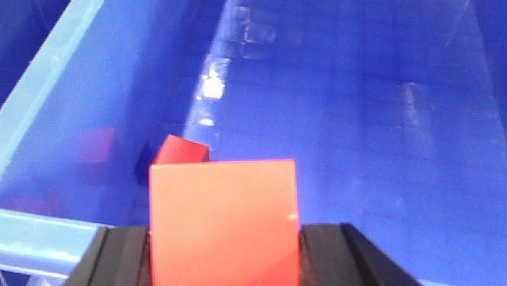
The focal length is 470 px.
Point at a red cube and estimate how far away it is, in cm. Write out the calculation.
Pixel: (223, 235)
Opposite edges: (152, 238), (297, 235)
Size in pixels = √((297 − 152)² + (238 − 235)²) = 145 px
Physical size ≈ 3.3 cm
Depth = focal length × physical size / size in pixels = 470 × 3.3 / 145 = 10.7 cm
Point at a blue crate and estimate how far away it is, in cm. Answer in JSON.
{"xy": [43, 221], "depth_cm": 19.0}
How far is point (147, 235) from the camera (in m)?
0.107
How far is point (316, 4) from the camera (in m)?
0.546
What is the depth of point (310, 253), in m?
0.099
